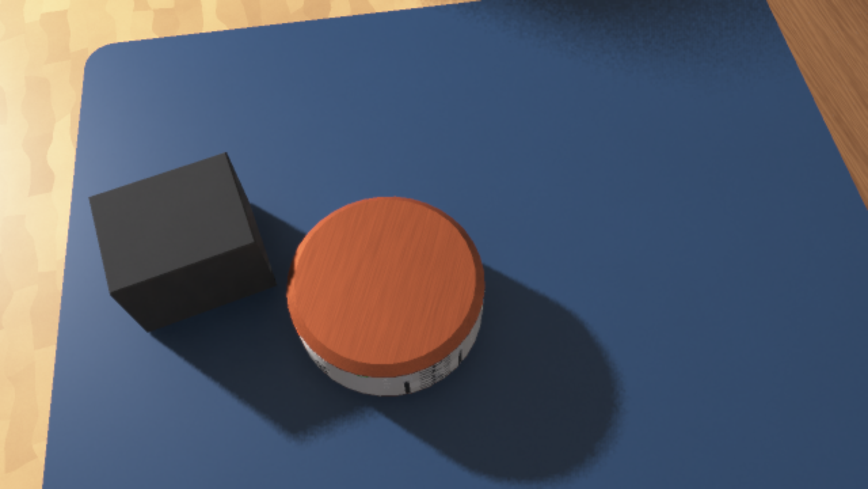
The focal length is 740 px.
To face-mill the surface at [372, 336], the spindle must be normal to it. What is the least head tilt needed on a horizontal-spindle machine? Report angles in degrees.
about 90°
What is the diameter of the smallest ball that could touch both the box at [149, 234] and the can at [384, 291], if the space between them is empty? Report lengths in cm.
about 1.3cm
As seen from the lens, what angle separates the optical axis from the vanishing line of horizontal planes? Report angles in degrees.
about 62°
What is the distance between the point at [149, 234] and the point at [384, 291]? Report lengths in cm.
about 10.3cm
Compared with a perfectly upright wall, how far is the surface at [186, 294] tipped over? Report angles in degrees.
about 0°
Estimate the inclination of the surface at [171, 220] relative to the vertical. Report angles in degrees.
about 90°
